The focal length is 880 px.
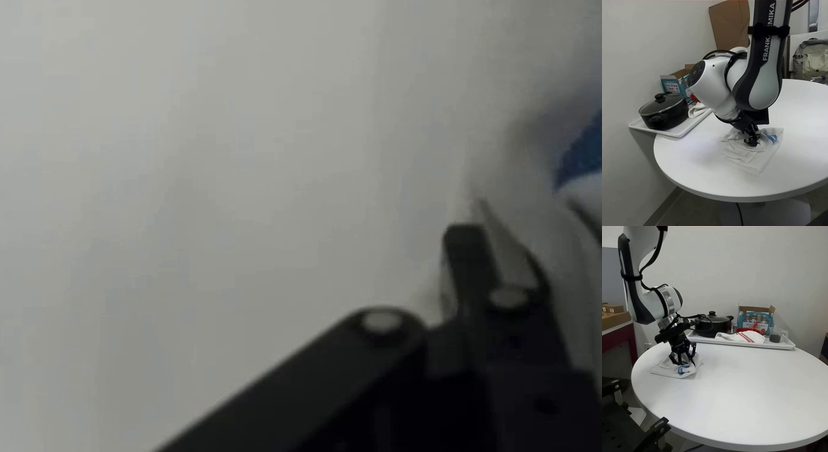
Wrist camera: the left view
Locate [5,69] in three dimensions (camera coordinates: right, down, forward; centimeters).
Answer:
(-8.0, -4.3, 24.5)

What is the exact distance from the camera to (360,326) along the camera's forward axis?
120 millimetres

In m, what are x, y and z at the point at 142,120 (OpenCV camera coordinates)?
(-0.039, -0.026, 0.222)

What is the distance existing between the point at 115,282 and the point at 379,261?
0.248 feet

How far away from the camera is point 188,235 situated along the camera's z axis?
217mm

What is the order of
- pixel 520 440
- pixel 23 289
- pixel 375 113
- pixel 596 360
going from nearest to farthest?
pixel 520 440 < pixel 596 360 < pixel 375 113 < pixel 23 289

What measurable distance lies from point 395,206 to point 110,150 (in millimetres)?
81

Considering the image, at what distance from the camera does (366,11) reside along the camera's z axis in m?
0.187

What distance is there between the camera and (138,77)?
221 mm

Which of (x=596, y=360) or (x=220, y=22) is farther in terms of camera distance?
(x=220, y=22)

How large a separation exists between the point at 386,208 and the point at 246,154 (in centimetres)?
3.8

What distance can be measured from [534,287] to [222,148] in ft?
0.318

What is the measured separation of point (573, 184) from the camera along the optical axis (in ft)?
0.492

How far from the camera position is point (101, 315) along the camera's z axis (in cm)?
23.4

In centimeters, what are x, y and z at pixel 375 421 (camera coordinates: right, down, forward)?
(1.0, 2.5, 11.4)

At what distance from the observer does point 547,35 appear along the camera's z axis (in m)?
0.149

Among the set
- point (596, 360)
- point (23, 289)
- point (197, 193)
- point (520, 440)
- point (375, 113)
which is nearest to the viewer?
point (520, 440)

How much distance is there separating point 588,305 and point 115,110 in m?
0.131

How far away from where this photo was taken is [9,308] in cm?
25.2

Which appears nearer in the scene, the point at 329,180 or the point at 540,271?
the point at 540,271

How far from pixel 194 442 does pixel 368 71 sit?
0.107 metres

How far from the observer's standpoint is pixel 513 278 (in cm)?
13.7

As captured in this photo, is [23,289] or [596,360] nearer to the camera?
[596,360]
